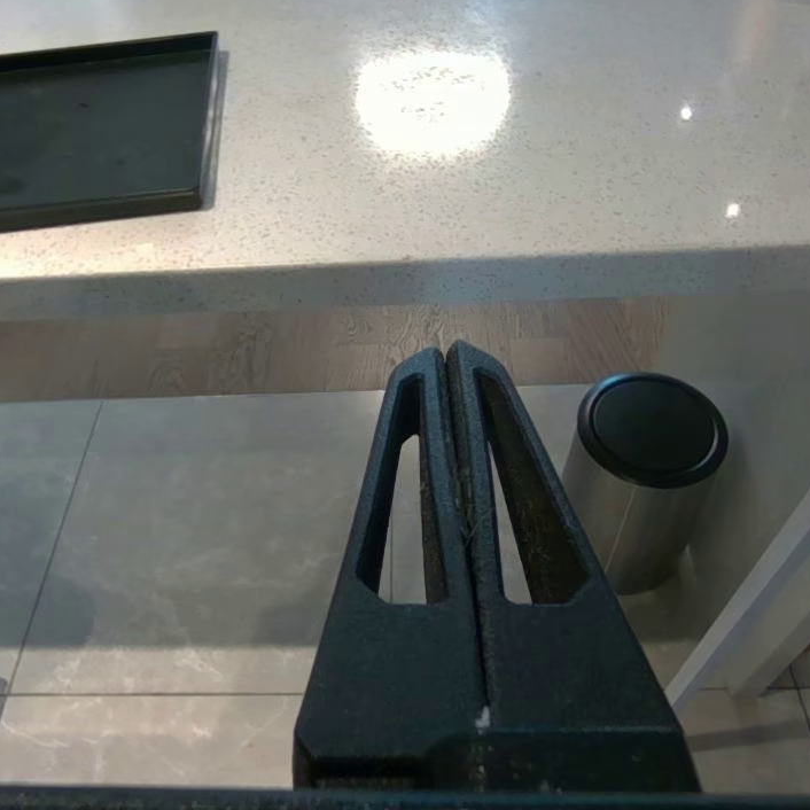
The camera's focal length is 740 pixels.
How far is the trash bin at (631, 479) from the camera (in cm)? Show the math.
True size: about 18.9 cm
Endpoints: (570, 452), (699, 509)
Apparent size = sqrt((699 - 570)^2 + (509 - 452)^2) = 141 px
Depth = focal length * true size / apparent size = 740 * 18.9 / 141 = 99.2 cm
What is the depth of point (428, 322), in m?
1.57
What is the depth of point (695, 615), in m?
1.14
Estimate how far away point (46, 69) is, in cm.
64.7
